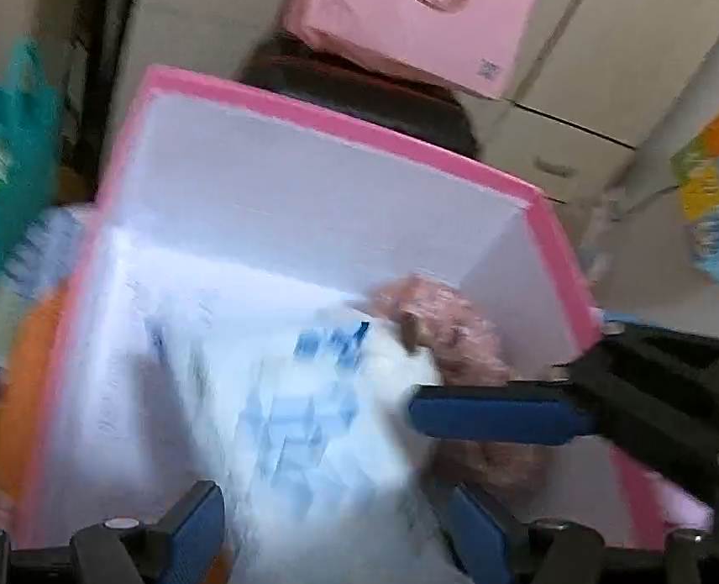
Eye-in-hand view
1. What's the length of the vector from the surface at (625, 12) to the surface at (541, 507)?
103.6 cm
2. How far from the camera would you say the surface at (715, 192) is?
93.4 cm
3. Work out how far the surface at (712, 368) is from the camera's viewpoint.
15.7 cm
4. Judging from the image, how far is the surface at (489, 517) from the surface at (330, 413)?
8.8 cm
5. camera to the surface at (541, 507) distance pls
26.1 cm
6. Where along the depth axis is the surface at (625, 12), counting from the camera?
99.3 cm
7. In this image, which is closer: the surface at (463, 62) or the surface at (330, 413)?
The surface at (330, 413)
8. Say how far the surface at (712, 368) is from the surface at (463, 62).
79.1 cm
